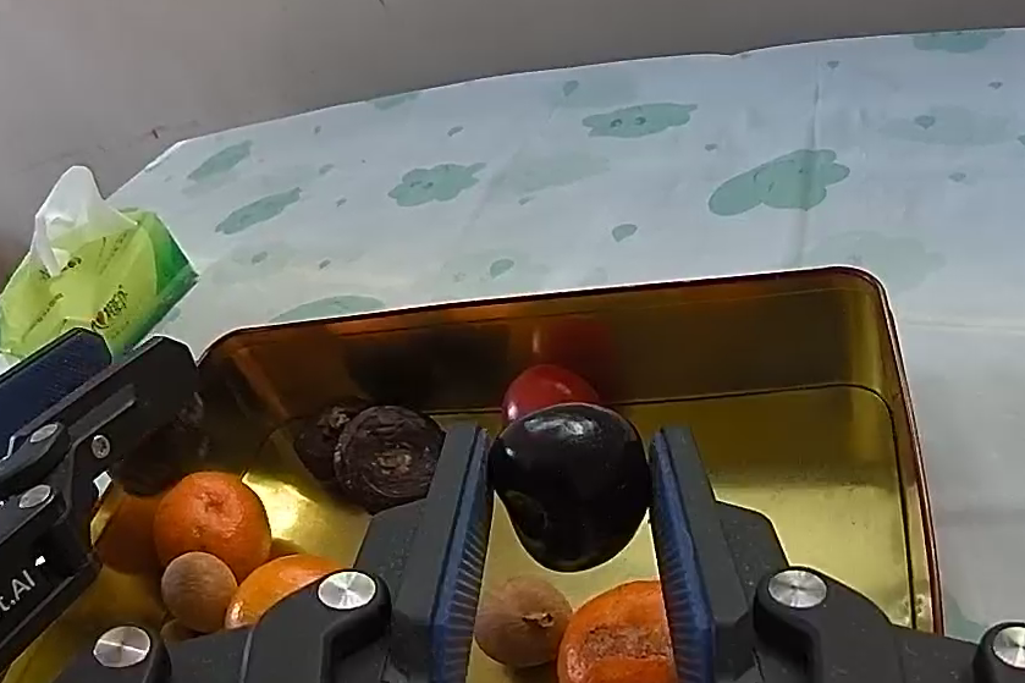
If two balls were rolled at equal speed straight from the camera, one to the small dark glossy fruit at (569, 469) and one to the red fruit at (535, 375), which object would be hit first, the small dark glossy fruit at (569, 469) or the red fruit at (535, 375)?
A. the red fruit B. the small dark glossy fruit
B
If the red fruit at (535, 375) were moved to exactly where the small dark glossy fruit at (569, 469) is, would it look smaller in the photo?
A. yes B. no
B
